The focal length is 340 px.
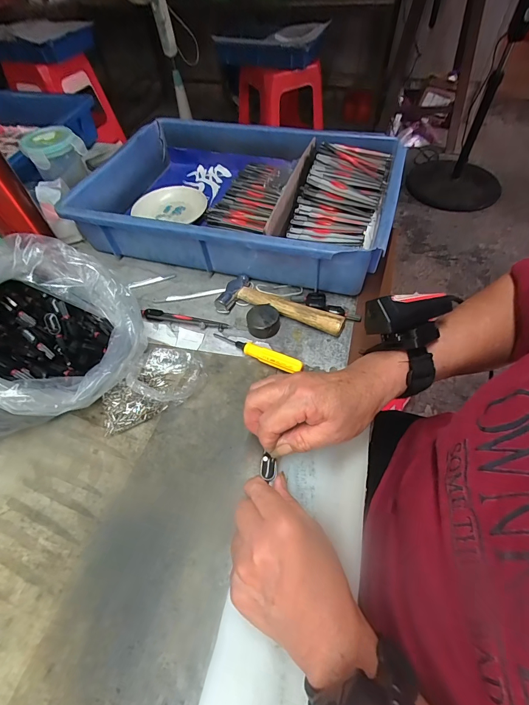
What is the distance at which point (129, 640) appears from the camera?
0.824ft

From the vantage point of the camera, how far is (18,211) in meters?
0.429

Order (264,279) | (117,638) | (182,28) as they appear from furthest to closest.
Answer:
(182,28) → (264,279) → (117,638)

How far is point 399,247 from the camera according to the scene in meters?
1.463

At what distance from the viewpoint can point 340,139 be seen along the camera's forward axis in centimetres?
52.9

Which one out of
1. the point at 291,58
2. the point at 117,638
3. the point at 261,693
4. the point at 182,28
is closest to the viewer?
the point at 261,693

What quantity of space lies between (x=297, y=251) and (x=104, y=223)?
0.259 meters

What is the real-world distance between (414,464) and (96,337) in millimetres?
362

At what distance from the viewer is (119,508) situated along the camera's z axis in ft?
0.999

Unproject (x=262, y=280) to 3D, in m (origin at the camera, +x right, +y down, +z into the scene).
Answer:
(-0.002, -0.097, 0.458)

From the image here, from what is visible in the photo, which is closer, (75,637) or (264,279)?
(75,637)

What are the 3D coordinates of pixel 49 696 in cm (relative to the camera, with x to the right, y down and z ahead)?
(-14.9, 23.9, 23.7)

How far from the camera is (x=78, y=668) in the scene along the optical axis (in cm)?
24.4

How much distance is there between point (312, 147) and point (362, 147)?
77mm

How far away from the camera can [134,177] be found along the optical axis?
1.908ft

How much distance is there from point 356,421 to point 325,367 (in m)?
0.113

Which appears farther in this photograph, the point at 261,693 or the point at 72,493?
the point at 72,493

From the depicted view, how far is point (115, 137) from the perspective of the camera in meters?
2.034

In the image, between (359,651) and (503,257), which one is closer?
(359,651)

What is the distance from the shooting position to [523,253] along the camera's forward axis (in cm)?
139.3

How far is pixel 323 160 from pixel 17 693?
0.642 metres

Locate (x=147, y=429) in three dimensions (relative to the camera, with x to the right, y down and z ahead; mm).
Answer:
(-119, 79, 347)

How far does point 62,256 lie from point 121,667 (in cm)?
37.7
